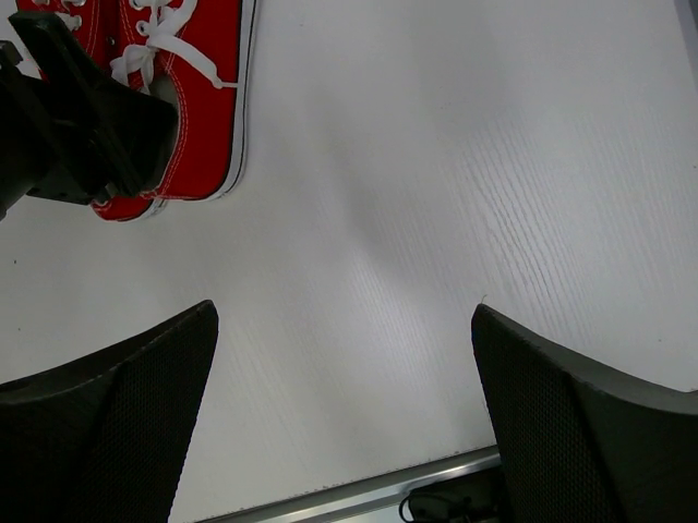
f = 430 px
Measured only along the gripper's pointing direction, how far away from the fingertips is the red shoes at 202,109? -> 17.5 centimetres
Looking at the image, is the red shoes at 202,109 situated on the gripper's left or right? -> Left
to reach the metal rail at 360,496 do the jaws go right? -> Yes
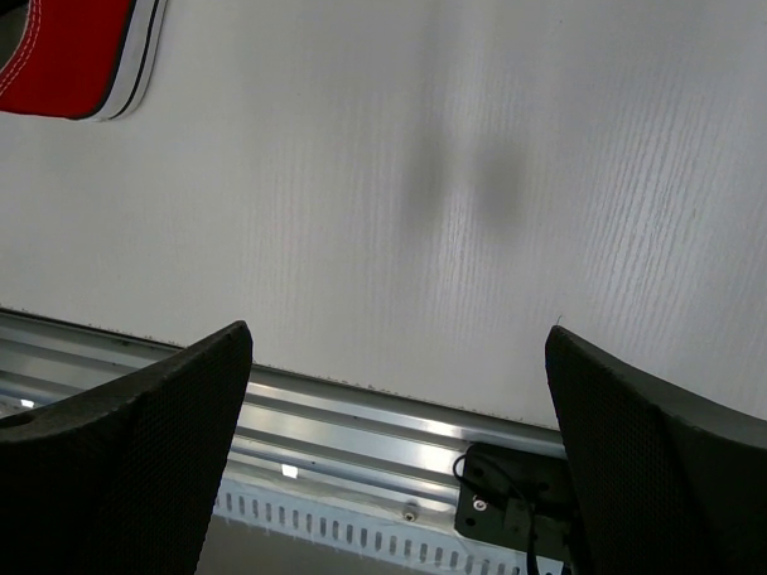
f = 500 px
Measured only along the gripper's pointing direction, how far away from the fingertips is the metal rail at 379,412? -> 5.6 centimetres
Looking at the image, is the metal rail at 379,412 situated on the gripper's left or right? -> Left
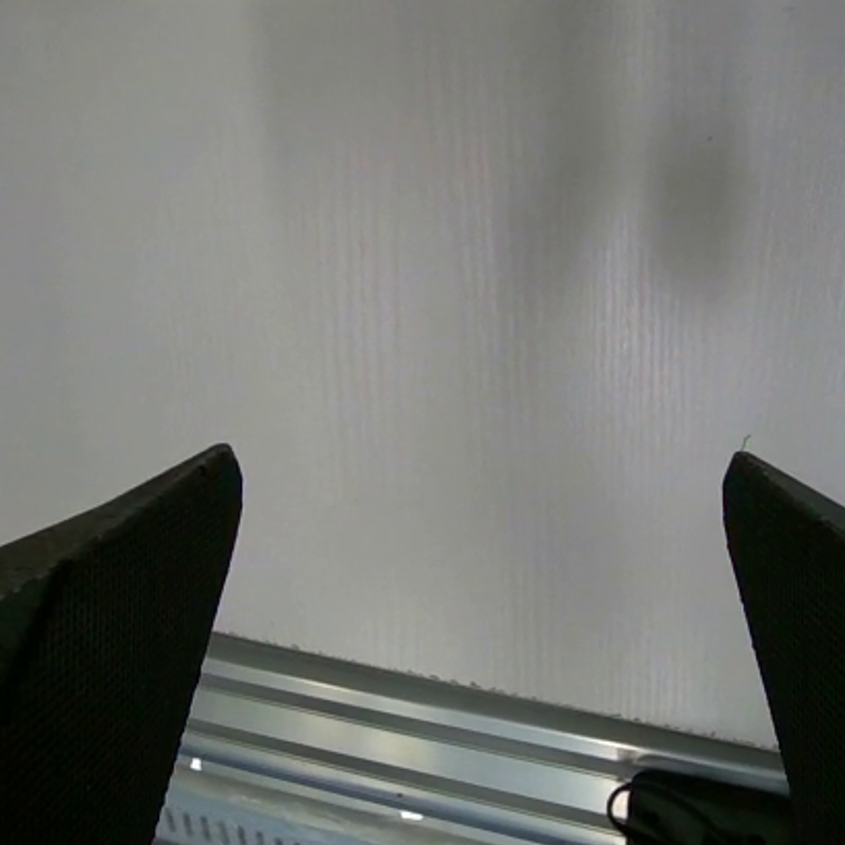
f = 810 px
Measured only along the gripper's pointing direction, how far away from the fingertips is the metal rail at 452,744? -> 1.7 centimetres
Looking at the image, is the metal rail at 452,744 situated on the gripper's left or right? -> Left
